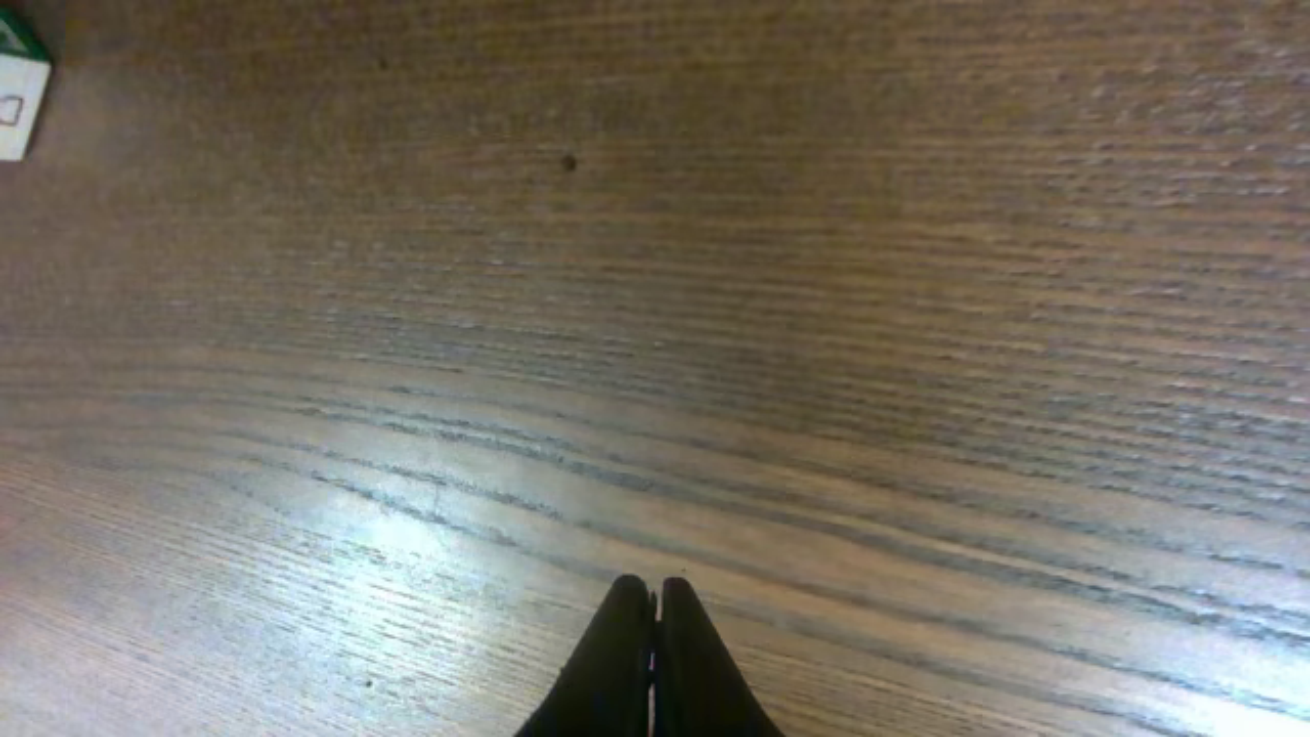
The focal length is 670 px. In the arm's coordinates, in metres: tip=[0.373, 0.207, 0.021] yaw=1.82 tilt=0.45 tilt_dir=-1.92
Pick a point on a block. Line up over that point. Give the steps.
Block: pixel (33, 60)
Where the gripper would land: (710, 527)
Offset right in the picture ≈ -0.175 m
Offset up in the picture ≈ 0.095 m
Picture right, in the arm's axes = (cos(yaw), sin(yaw)) = (cos(1.82), sin(1.82)) = (-0.247, 0.969)
Picture up, in the arm's axes = (-sin(yaw), cos(yaw)) = (-0.969, -0.247)
Move = offset right × picture right + offset up × picture up = -0.175 × (-0.247, 0.969) + 0.095 × (-0.969, -0.247) = (-0.049, -0.193) m
Target = tip + move = (0.373, 0.207) + (-0.049, -0.193) = (0.324, 0.014) m
Distance to move = √((-0.049)² + (-0.193)²) = 0.199 m
Already lined up (within 0.02 m)? 0.199 ≥ 0.02, so no
